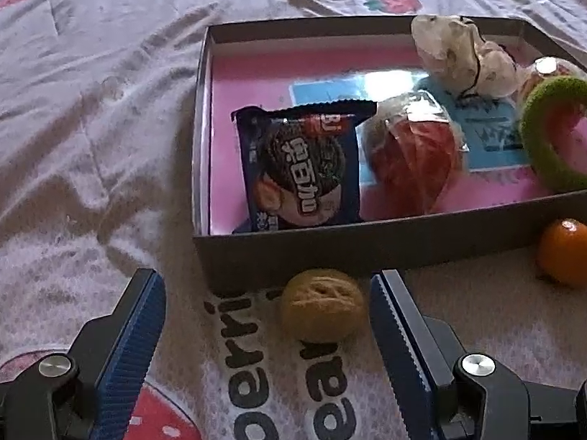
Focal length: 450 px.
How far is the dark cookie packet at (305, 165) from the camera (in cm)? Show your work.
Physical size ~ 5.3 cm
Edge pixels: (242, 170), (358, 162)
Apparent size = sqrt((358 - 242)**2 + (170 - 162)**2) = 116 px
Distance from the camera = focal length * physical size / apparent size = 450 * 5.3 / 116 = 20.6 cm
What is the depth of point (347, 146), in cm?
20.1
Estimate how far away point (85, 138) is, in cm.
28.1
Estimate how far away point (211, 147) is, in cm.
27.3
